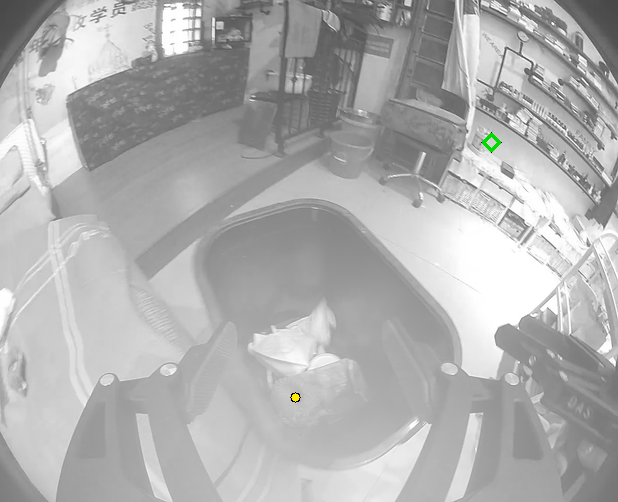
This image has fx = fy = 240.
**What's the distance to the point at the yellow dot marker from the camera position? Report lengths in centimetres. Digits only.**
33.1

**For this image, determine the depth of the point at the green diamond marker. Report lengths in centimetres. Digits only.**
124.6

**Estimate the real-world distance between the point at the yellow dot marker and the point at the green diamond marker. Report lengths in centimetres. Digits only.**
201.2

